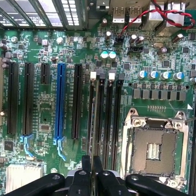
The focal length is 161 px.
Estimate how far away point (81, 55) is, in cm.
19.9
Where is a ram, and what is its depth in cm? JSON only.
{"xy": [94, 128], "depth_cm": 19.8}
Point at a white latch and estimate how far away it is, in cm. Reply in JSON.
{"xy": [93, 75], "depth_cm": 18.1}
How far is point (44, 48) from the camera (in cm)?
20.2
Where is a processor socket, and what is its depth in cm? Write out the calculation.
Position in the image: (154, 147)
Opposite edges: (122, 143), (187, 148)
Size in pixels = √((187 - 122)² + (148 - 143)²) = 65 px
True size ≈ 7.8 cm
Distance from the camera = focal length × true size / size in pixels = 161 × 7.8 / 65 = 19.3 cm
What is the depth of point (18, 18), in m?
0.178
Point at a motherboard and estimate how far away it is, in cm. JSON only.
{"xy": [45, 110], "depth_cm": 20.5}
